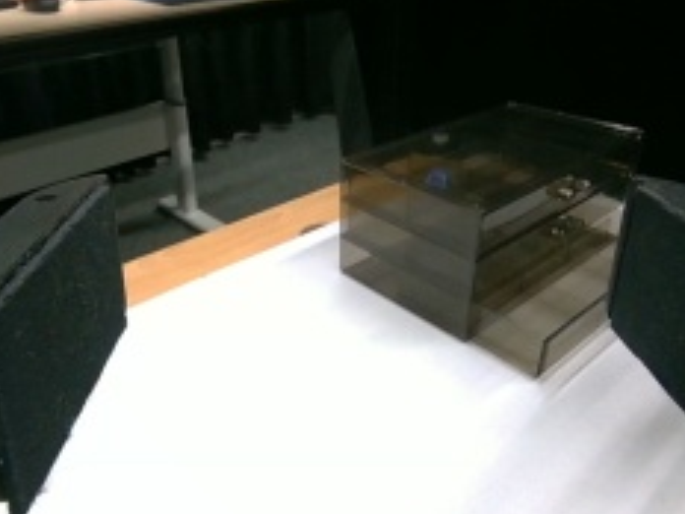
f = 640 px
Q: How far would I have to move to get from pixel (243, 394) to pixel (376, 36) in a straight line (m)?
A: 1.13 m
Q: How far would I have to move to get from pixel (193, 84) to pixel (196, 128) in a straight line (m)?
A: 0.18 m
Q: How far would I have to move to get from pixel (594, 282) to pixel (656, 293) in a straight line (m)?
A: 0.46 m
